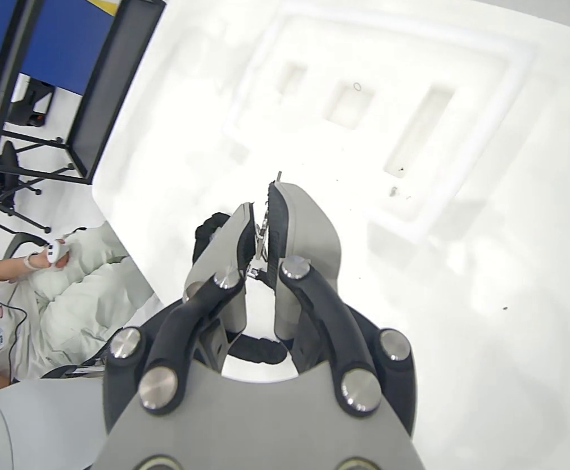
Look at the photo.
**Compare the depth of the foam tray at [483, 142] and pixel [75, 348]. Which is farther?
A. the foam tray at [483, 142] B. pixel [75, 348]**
B

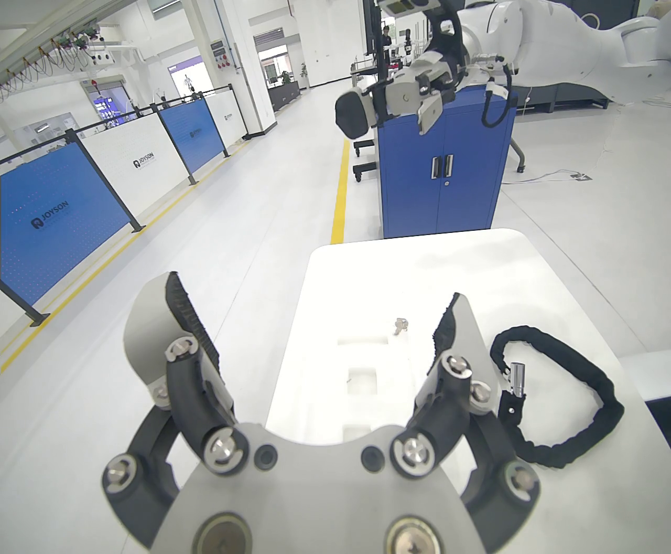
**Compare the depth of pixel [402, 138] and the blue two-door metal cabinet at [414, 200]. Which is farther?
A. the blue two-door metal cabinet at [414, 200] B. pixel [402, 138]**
A

